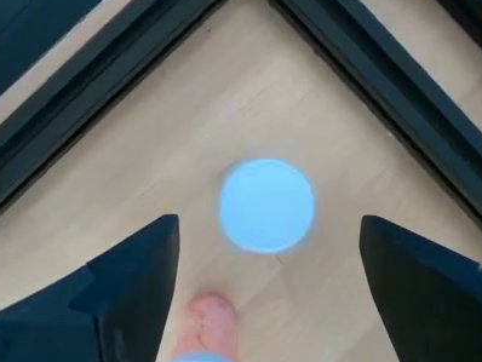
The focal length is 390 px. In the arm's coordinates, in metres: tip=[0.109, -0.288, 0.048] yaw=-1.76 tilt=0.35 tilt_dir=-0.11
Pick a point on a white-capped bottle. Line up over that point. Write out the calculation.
White-capped bottle: at (267, 205)
Spot straight below the gripper: (279, 230)
Gap right in the picture ≈ -0.003 m
Gap up in the picture ≈ 0.007 m
Picture right, in the arm's axes = (cos(yaw), sin(yaw)) = (cos(-1.76), sin(-1.76)) = (-0.188, -0.982)
Picture up, in the arm's axes = (-sin(yaw), cos(yaw)) = (0.982, -0.188)
Move = gap right × picture right + gap up × picture up = -0.003 × (-0.188, -0.982) + 0.007 × (0.982, -0.188) = (0.007, 0.002) m
Target = tip + move = (0.109, -0.288) + (0.007, 0.002) = (0.116, -0.286) m
Distance to move = √(0.007² + 0.002²) = 0.007 m
Already lined up (within 0.02 m)? 0.007 < 0.02, so yes
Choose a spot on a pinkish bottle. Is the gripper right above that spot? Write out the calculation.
Pinkish bottle: at (205, 335)
Spot straight below the gripper: (279, 230)
Gap right in the picture ≈ -0.025 m
Gap up in the picture ≈ -0.049 m
Picture right, in the arm's axes = (cos(yaw), sin(yaw)) = (cos(-1.76), sin(-1.76)) = (-0.188, -0.982)
Picture up, in the arm's axes = (-sin(yaw), cos(yaw)) = (0.982, -0.188)
Move = gap right × picture right + gap up × picture up = -0.025 × (-0.188, -0.982) + (-0.049) × (0.982, -0.188) = (-0.043, 0.034) m
Target = tip + move = (0.109, -0.288) + (-0.043, 0.034) = (0.066, -0.254) m
Distance to move = √((-0.043)² + 0.034²) = 0.055 m
Lined up (within 0.02 m)? 0.055 ≥ 0.02, so no
